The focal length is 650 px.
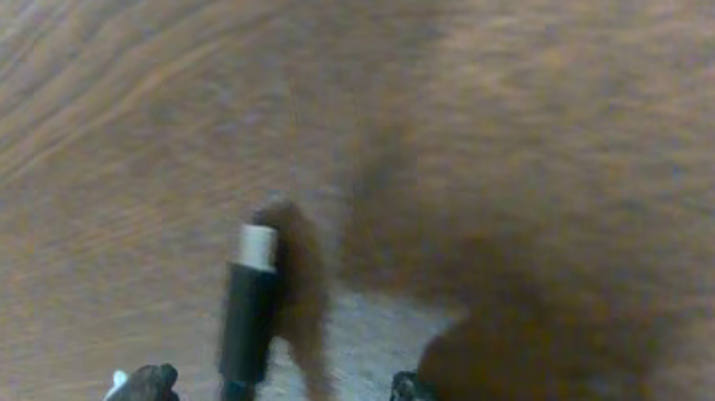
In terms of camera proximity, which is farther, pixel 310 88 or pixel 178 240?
pixel 178 240

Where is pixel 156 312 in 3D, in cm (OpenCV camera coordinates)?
(-4.2, 2.3, 13.3)

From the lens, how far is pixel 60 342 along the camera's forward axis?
15.5 cm

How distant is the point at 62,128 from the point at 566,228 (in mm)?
110

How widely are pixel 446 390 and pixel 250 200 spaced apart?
0.045m

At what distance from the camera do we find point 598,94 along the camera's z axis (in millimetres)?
82

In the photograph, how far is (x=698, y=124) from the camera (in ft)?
0.253

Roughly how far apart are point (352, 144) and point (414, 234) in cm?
1.7

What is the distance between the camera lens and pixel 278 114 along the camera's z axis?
0.108m

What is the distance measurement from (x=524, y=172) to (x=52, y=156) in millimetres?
109

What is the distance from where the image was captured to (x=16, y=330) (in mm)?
166

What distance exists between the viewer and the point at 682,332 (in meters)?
0.082

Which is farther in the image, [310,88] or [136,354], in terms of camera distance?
[136,354]

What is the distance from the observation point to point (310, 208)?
0.108m

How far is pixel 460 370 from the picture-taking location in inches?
3.85

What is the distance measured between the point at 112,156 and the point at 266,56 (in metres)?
0.047

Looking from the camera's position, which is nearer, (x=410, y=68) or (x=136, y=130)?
(x=410, y=68)

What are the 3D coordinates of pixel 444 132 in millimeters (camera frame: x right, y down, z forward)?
(12, -10, 93)

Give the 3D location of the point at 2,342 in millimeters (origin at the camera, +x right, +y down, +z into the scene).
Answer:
(-98, 39, 171)

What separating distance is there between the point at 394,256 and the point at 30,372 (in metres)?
0.118

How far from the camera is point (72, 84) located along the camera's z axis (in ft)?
0.450
